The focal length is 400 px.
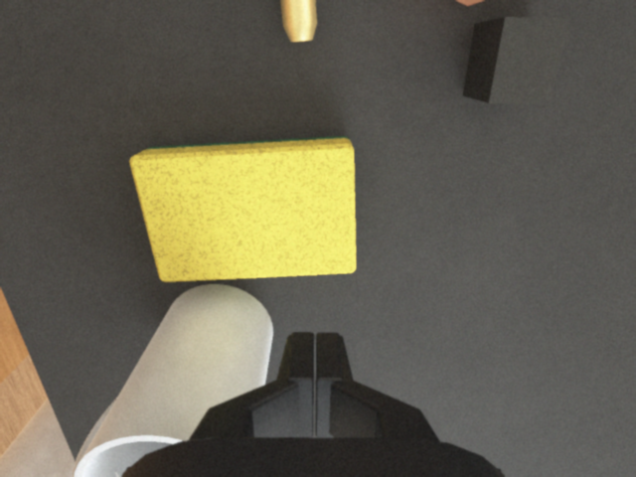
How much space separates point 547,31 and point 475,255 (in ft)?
0.42

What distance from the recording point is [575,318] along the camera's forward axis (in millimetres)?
271

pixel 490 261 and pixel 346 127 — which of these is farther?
pixel 490 261

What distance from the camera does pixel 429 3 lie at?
7.58 inches

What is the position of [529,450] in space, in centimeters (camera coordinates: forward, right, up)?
(32.6, 17.4, -17.5)

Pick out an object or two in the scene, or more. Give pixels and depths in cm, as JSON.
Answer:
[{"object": "mug", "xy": [182, 377], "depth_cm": 18.4}, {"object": "sponge", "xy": [248, 208], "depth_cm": 21.0}]

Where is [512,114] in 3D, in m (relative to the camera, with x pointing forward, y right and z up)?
(0.214, 0.105, 0.067)

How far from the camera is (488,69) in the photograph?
17.9cm

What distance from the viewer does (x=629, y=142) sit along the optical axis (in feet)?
0.72

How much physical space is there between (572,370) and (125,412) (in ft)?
0.97

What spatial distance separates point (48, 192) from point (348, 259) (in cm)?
18.0

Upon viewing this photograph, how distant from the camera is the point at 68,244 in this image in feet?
0.81

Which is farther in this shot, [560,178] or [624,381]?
[624,381]

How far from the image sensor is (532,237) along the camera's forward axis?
245mm

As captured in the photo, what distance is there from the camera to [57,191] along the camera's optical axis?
0.23 m

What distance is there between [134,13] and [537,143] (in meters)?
0.22

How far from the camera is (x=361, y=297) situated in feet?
0.86
